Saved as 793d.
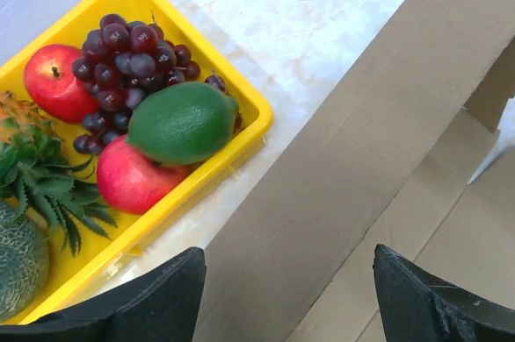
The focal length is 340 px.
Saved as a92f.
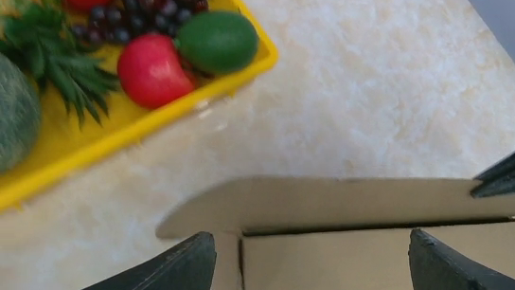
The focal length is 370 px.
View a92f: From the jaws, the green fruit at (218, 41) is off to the left as seen in the photo.
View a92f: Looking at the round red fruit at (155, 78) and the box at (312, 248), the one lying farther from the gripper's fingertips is the round red fruit.
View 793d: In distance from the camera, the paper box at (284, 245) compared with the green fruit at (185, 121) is closer.
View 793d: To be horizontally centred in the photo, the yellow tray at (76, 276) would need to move right.
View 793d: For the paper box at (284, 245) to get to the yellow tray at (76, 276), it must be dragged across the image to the left.
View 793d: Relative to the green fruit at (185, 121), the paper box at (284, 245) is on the right in the image.
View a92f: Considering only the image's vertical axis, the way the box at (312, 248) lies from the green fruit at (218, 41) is down.
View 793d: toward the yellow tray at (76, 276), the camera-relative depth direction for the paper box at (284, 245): farther
